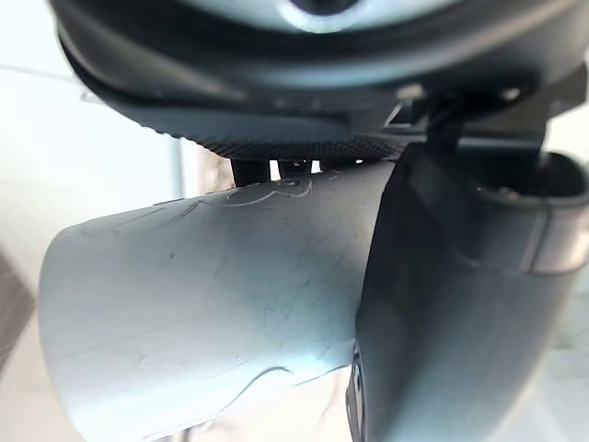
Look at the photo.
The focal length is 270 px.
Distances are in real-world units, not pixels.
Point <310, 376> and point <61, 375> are 6.1 cm apart.
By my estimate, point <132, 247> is 7.6 cm from the camera.
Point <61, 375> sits 6.5 cm from the camera.
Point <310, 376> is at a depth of 7.4 cm.
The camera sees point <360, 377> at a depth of 7.4 cm.
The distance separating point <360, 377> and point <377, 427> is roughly 1.2 cm.
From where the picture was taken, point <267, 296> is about 7.2 cm away.
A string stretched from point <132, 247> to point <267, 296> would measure 4.0 cm.
